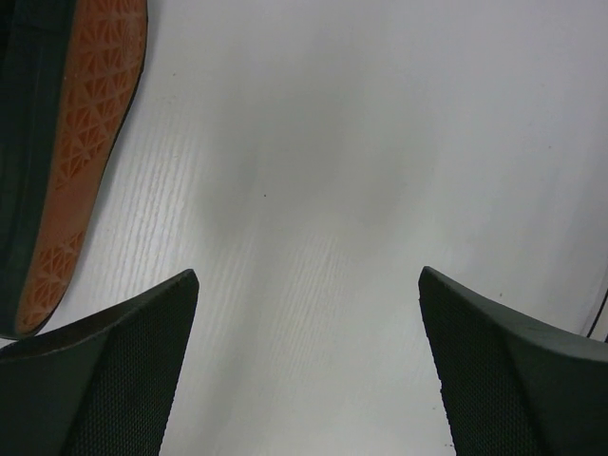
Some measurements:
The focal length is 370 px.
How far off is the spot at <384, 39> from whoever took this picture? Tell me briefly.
Around 27.8 centimetres.

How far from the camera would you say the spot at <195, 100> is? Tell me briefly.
25.5 centimetres, roughly.

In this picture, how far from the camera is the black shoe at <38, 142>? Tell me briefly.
About 16.9 centimetres from the camera.

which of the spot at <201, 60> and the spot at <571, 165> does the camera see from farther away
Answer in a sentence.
I'd go with the spot at <571, 165>.

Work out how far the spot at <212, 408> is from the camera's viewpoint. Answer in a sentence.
The spot at <212, 408> sits about 29.2 centimetres away.

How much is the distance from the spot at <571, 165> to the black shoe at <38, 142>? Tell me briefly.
About 39.8 centimetres, straight-line.

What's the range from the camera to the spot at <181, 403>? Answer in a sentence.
It's roughly 28.5 centimetres from the lens.

